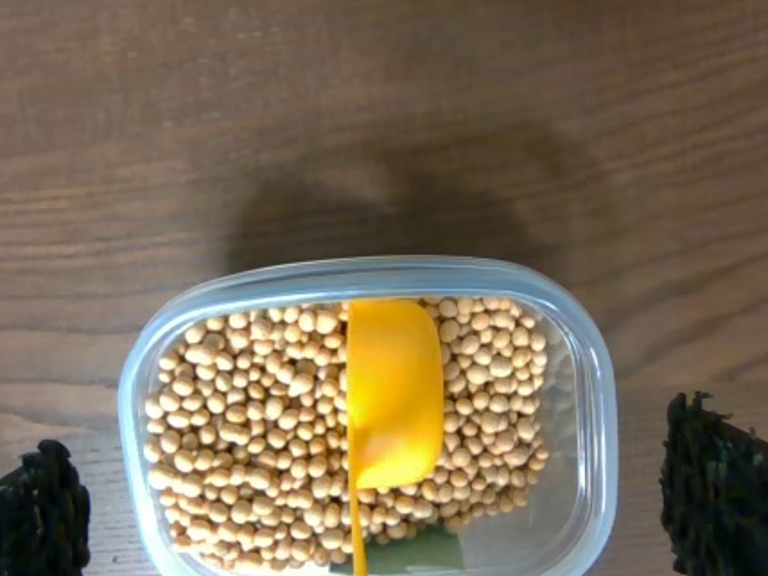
Q: Which way must you shift to be aligned with the beans: left or right?
A: Left.
Q: The yellow scoop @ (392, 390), left of the hand or right of it?
A: Right.
Q: The beans: how far in front of the fingers, along the direction the hand points?
A: 0.087 m.
Q: How far forward along the approach axis does the yellow scoop sit relative to the gripper's fingertips?
A: 0.089 m.
